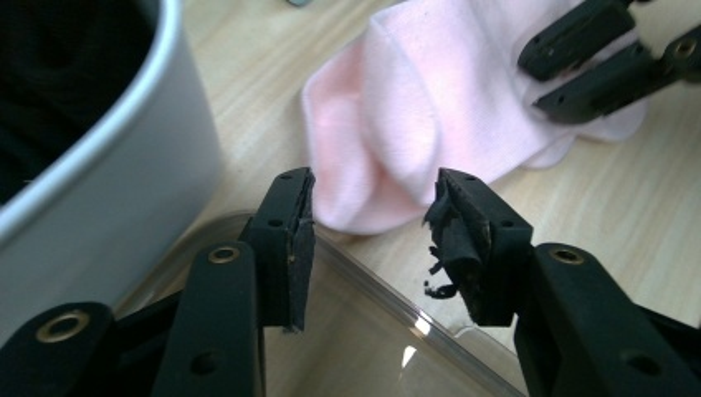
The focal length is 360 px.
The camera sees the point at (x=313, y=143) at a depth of 0.142 m.
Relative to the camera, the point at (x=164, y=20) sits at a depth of 0.065 m.
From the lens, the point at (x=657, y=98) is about 0.183 m away.
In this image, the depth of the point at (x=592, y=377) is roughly 0.047 m.
